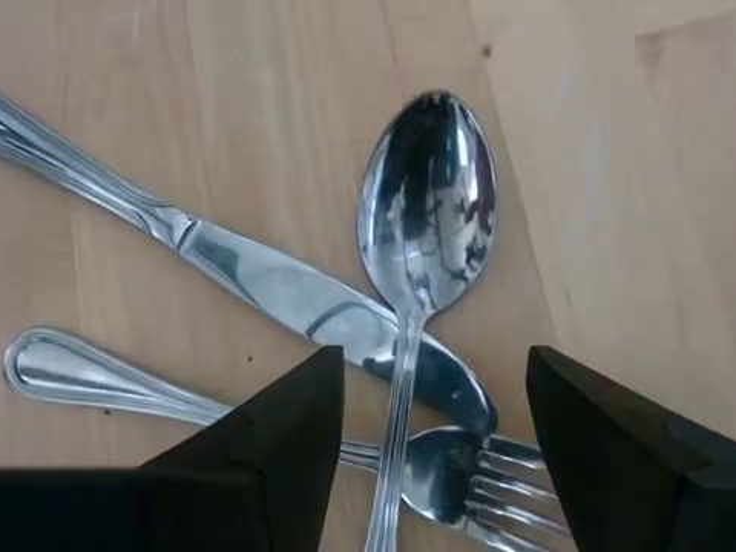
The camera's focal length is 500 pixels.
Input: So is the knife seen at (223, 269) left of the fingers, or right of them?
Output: The knife seen at (223, 269) lies to the gripper's left.
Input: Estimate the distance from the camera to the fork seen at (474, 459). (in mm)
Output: The depth of the fork seen at (474, 459) is 133mm.
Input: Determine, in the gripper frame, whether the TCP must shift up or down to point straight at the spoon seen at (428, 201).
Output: To aim directly at the spoon seen at (428, 201), the end effector must shift, in its own frame, up.
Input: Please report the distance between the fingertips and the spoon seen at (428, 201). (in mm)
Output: The Euclidean distance from the gripper fingertips to the spoon seen at (428, 201) is 44mm.
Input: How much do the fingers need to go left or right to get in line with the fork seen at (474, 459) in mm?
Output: Seen from the wrist camera, the fork seen at (474, 459) is offset from the fingertips by 11mm to the right.
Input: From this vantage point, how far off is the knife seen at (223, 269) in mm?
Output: Relative to the camera, the knife seen at (223, 269) sits at a depth of 149mm.
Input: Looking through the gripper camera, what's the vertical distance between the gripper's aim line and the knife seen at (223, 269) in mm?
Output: Looking through the wrist camera, the vertical separation between the gripper's forward line and the knife seen at (223, 269) is 6mm up.
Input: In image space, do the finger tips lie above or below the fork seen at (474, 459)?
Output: The finger tips appear above the fork seen at (474, 459) in the camera image.
